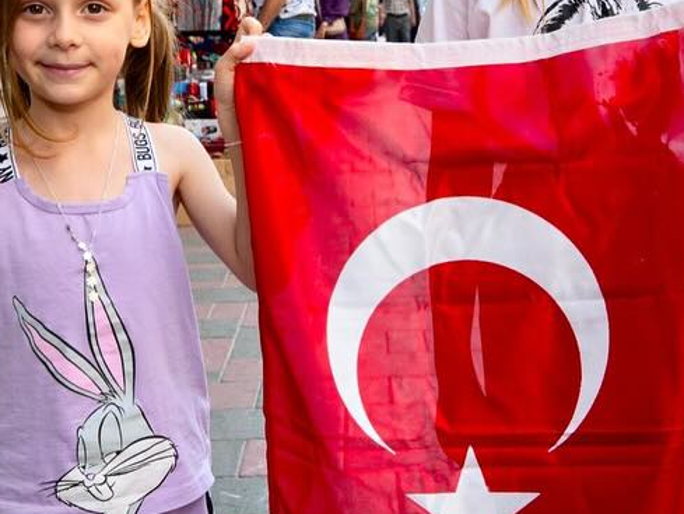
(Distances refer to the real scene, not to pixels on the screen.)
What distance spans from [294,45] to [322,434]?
52 cm

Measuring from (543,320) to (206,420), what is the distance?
0.52 m

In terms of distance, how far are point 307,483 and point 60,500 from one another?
0.33 meters

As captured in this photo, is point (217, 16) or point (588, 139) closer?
point (588, 139)

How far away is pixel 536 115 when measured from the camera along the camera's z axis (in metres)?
1.63

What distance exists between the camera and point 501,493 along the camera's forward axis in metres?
1.69

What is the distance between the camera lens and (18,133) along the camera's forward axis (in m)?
1.81

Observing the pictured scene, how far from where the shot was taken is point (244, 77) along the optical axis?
1.66 m

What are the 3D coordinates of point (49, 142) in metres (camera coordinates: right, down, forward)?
(-0.42, -0.16, 1.80)

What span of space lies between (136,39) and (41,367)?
503 millimetres

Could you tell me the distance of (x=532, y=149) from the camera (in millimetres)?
1640

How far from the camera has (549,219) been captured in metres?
1.66

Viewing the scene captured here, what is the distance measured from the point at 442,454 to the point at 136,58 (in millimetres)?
802

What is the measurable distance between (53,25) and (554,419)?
33.8 inches

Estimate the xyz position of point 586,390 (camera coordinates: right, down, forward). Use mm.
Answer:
(318, 172, 1664)

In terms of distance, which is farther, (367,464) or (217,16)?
(217,16)

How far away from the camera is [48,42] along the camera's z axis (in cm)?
172

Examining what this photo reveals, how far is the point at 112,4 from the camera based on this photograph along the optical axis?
177 cm

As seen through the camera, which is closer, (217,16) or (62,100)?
(62,100)

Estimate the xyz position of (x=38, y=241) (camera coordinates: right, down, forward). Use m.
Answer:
(-0.41, -0.02, 1.73)

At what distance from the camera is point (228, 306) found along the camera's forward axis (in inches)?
245
